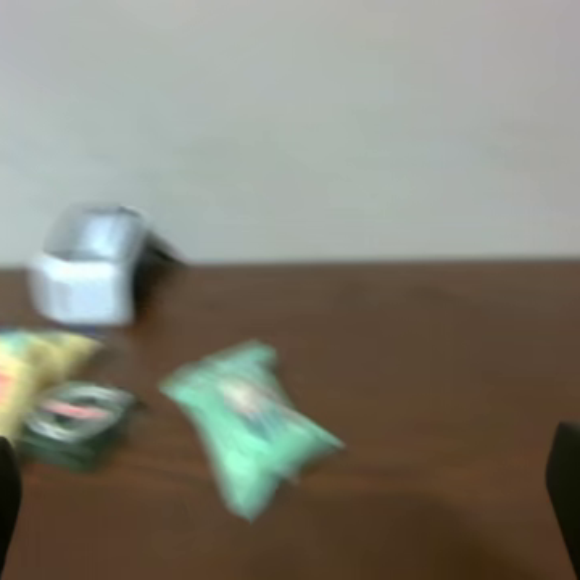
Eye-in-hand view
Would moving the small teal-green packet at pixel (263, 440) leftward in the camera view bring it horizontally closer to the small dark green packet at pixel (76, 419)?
Yes

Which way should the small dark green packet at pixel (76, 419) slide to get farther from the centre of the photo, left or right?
Left

